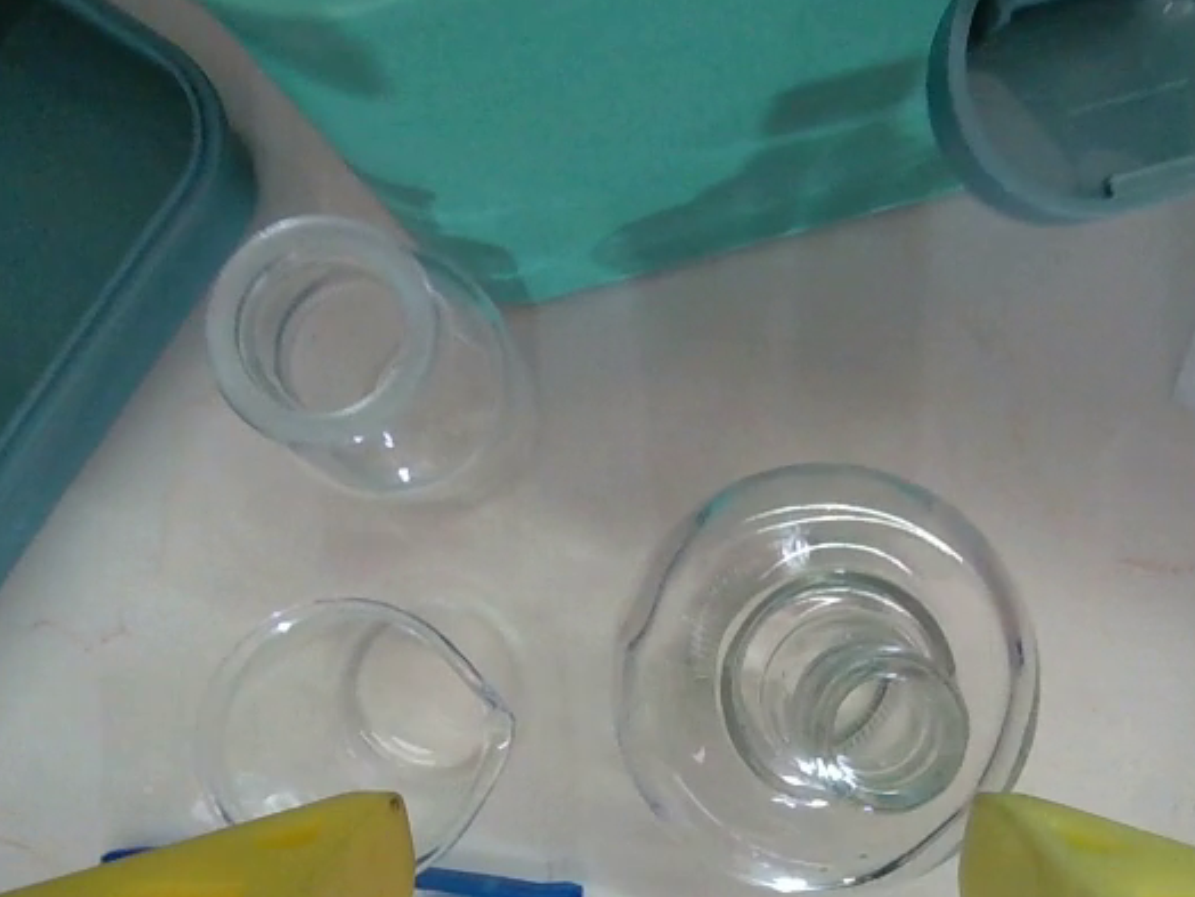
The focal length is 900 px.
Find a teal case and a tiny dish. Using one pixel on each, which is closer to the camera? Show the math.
Teal case: at (637, 110), depth ≈ 12.1 cm
Tiny dish: at (352, 726), depth ≈ 20.7 cm
Comparison: 12.1 < 20.7
Closer to the camera: teal case
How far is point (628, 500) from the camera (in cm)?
21.0
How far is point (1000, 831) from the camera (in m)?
0.085
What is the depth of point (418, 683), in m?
0.208
